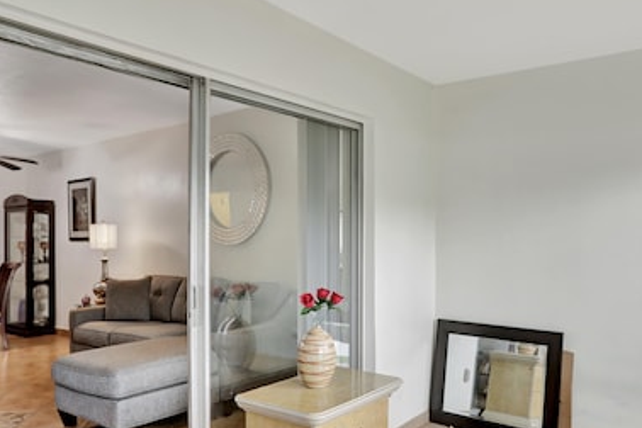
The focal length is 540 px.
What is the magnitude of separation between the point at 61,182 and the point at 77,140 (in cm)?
96

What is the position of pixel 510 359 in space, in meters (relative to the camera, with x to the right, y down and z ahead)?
(1.26, 0.96, 3.45)

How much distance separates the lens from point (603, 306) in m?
3.13

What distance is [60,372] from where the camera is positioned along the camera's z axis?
383cm

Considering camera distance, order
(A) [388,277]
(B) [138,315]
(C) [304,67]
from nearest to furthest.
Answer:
(C) [304,67]
(A) [388,277]
(B) [138,315]

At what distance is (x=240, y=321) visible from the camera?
2724mm

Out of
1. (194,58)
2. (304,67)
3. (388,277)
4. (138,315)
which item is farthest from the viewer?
(138,315)

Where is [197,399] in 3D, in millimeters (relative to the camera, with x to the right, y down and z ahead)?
(-539, 832, 2459)

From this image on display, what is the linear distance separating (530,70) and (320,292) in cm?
207

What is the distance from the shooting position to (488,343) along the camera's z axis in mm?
3568

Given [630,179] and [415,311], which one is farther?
[415,311]

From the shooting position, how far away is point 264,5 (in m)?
2.69

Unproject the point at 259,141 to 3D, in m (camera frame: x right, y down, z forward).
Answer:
(-0.30, -0.36, 2.84)

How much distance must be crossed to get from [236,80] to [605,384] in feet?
8.94

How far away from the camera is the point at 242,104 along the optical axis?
272 centimetres

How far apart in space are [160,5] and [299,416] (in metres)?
1.76

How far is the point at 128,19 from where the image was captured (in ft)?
7.04

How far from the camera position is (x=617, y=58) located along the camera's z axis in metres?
3.14

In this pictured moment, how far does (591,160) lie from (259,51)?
2.08 meters

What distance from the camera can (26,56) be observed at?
3.64 m

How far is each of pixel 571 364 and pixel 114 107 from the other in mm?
4174

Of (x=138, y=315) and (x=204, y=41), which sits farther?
(x=138, y=315)

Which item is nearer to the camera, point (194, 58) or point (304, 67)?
point (194, 58)
